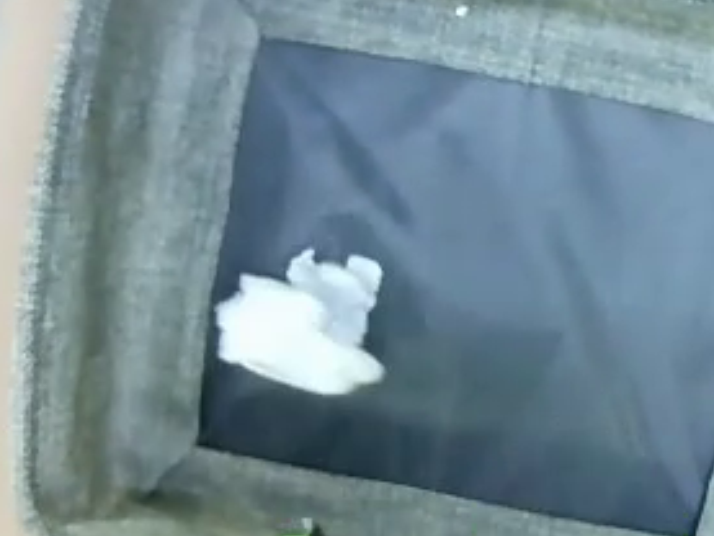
Q: the camera and the white paper ball near 305,325 more than 70 centimetres apart?
A: Nope
Q: I want to know how far the spot at 424,447 is from the camera. Measure in cm. Roughly is fine. Say it as you would aloud.
A: Thirty-six centimetres
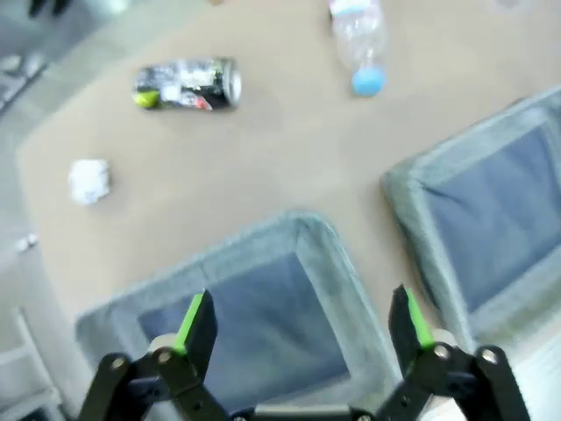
Q: the camera and the spot at 225,205 more than 60 centimetres apart?
A: Nope
Q: I want to know how far the spot at 66,336 is from the camera. Measure in cm. Roughly is fine. Say it as you would aloud.
A: One hundred seventeen centimetres
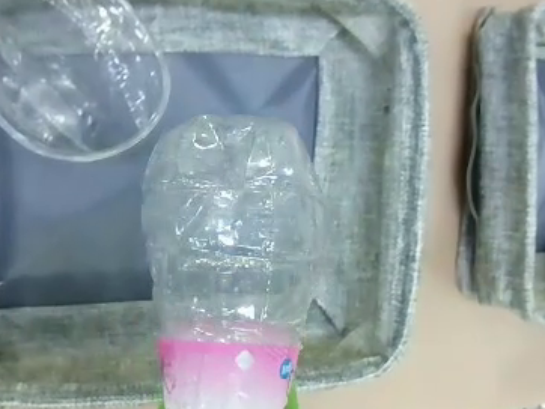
Q: the camera and the spot at 490,33 more than 80 centimetres apart?
A: Nope
Q: I want to know how far the spot at 237,369 is from the camera. Measure in cm. Roughly is fine. Say it as you would aloud.
A: Eleven centimetres
